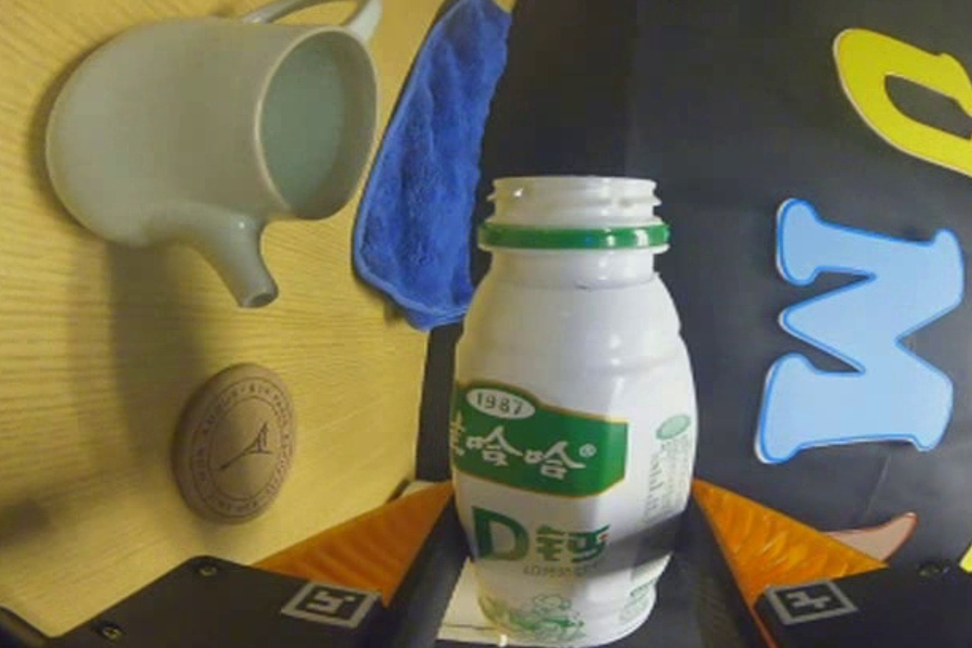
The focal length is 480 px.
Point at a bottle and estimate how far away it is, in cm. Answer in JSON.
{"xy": [572, 420], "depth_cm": 9.2}
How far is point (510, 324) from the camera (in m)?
0.096
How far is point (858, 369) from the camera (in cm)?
48.5
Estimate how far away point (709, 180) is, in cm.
48.5
